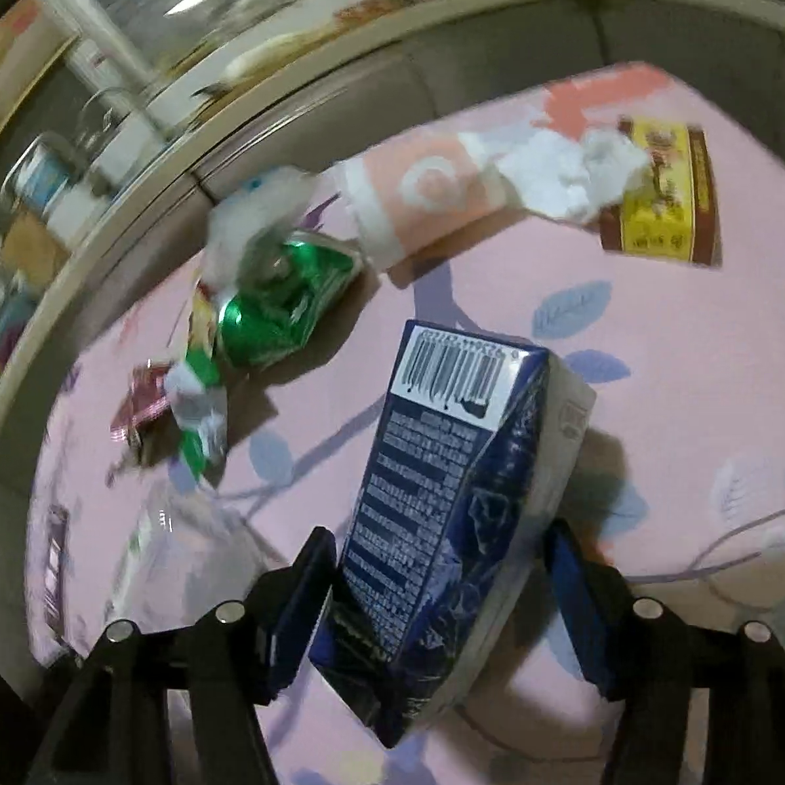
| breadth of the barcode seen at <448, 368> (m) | 0.017 |
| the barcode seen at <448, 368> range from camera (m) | 0.097 |
